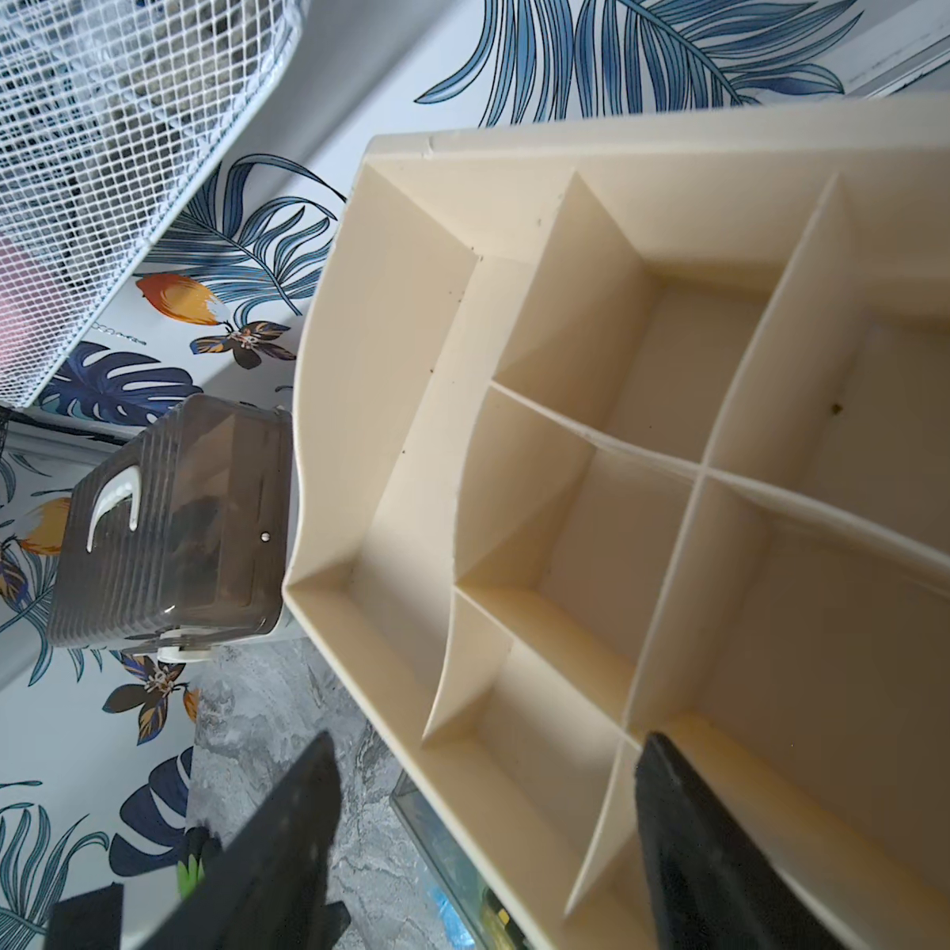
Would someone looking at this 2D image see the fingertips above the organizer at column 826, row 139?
no
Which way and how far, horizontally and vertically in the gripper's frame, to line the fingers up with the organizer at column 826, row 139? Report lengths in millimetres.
right 50 / up 93
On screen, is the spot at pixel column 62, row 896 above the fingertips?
no
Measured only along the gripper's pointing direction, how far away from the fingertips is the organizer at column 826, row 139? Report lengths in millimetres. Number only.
30
